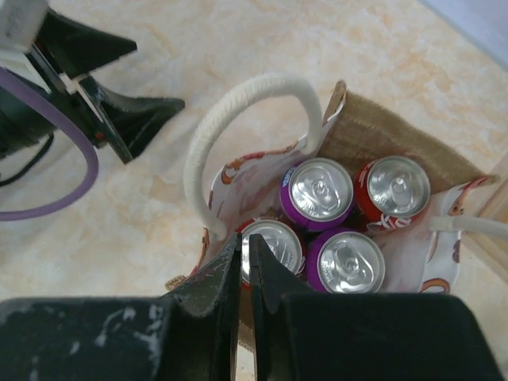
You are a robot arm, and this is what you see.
Determine if the end effector, advanced 2 centimetres along its pointing direction, would still be short of the white loop handle at (265, 86). Write 1 for yes and 0 for no.
=> 1
Determine the left-right offset of the white loop handle at (265, 86) from the fingertips. Answer in cm.
=> The side offset from the fingertips to the white loop handle at (265, 86) works out to 0.9 centimetres right.
I need the approach-axis distance from the fingertips to the bag at (421, 255). Answer in cm.
=> Counting only the direction the gripper points, the bag at (421, 255) is ahead of the jaw tips by 3.8 centimetres.
Could you work out how far sideways the hand has to go to line up with the bag at (421, 255), in cm?
=> The left-right offset of the bag at (421, 255) with respect to the end effector is 13.7 centimetres right.
